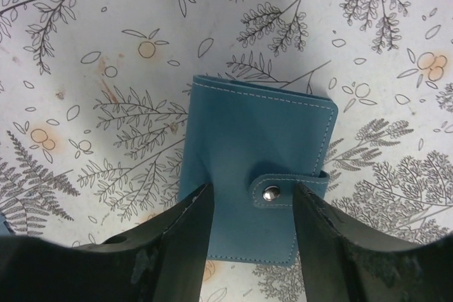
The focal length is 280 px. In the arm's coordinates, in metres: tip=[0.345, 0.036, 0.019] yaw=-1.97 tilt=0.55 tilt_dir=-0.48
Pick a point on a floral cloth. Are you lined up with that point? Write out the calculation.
Floral cloth: pixel (91, 63)
Spot straight below the gripper: (252, 189)
Offset right in the picture ≈ -0.081 m
Offset up in the picture ≈ 0.066 m
Picture right, in the arm's axes = (cos(yaw), sin(yaw)) = (cos(-1.97), sin(-1.97)) = (-0.389, -0.921)
Picture up, in the arm's axes = (-sin(yaw), cos(yaw)) = (0.921, -0.389)
Move = offset right × picture right + offset up × picture up = -0.081 × (-0.389, -0.921) + 0.066 × (0.921, -0.389) = (0.092, 0.049) m
Goal = tip + move = (0.345, 0.036) + (0.092, 0.049) = (0.437, 0.085) m
Distance to move = √(0.092² + 0.049²) = 0.104 m
Lined up (within 0.02 m)? 0.104 ≥ 0.02, so no
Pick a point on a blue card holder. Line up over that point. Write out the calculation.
Blue card holder: pixel (259, 129)
Spot straight below the gripper: (252, 189)
Offset right in the picture ≈ 0.004 m
Offset up in the picture ≈ 0.033 m
Picture right, in the arm's axes = (cos(yaw), sin(yaw)) = (cos(-1.97), sin(-1.97)) = (-0.389, -0.921)
Picture up, in the arm's axes = (-sin(yaw), cos(yaw)) = (0.921, -0.389)
Move = offset right × picture right + offset up × picture up = 0.004 × (-0.389, -0.921) + 0.033 × (0.921, -0.389) = (0.029, -0.017) m
Goal = tip + move = (0.345, 0.036) + (0.029, -0.017) = (0.374, 0.019) m
Distance to move = √(0.029² + (-0.017)²) = 0.034 m
Lined up before moving (within 0.02 m)? 0.034 ≥ 0.02, so no
